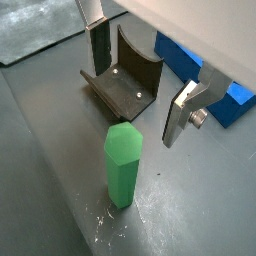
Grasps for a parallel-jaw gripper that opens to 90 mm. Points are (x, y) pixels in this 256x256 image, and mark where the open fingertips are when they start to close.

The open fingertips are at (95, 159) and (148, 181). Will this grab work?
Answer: Yes

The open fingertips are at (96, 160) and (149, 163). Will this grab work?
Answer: Yes

